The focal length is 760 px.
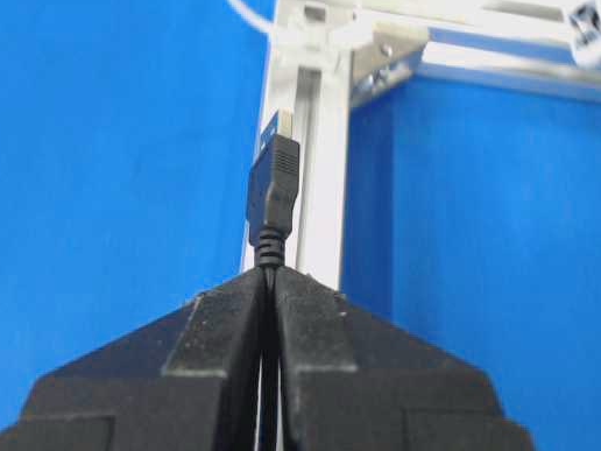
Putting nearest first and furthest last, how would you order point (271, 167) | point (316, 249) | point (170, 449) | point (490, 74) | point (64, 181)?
point (170, 449), point (271, 167), point (316, 249), point (64, 181), point (490, 74)

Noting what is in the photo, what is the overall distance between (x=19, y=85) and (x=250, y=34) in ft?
0.305

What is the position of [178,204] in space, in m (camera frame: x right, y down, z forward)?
(-0.043, -0.007, 0.265)

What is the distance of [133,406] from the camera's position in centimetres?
7.3

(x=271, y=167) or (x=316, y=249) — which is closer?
(x=271, y=167)

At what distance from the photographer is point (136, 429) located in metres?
0.070

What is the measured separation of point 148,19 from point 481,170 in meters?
0.145

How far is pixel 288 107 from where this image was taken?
0.867 feet

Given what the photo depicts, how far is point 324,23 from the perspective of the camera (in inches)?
10.83

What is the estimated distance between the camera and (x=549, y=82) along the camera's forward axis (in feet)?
0.990

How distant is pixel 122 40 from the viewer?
30.0cm

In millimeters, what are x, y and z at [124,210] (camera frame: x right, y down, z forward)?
(-61, -5, 261)

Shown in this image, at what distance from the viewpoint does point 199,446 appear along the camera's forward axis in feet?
0.223

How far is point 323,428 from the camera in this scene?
0.072 meters

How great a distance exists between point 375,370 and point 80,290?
181 mm

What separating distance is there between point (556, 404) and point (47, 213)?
180 millimetres

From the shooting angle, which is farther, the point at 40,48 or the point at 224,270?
the point at 40,48

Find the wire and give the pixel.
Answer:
(275, 197)
